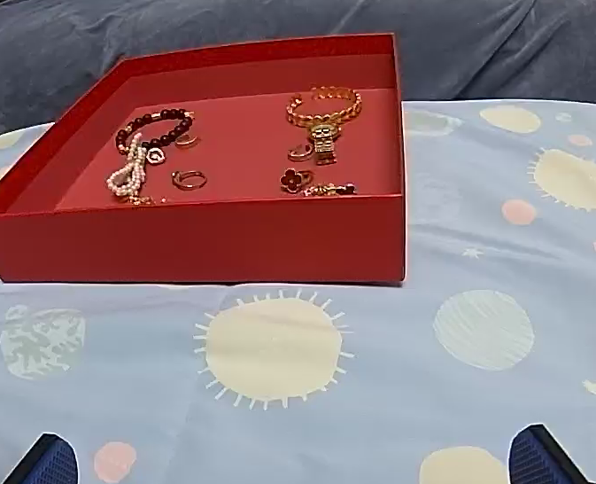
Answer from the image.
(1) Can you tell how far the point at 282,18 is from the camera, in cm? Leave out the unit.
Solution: 79.1
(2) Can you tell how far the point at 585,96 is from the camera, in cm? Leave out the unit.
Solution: 75.2
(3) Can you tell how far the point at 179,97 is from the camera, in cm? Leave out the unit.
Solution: 46.4
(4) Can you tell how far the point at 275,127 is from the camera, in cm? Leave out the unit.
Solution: 40.5
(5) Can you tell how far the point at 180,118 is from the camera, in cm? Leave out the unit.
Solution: 43.9
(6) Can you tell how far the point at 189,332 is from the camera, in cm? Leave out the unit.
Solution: 24.9
